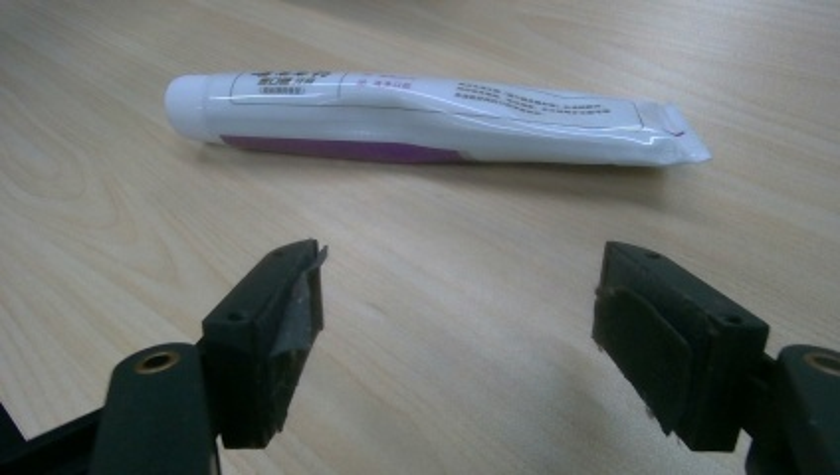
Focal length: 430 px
Along its longest axis, how long is the tube? 7.9 inches
Can I get the width of the tube? 1.1 inches
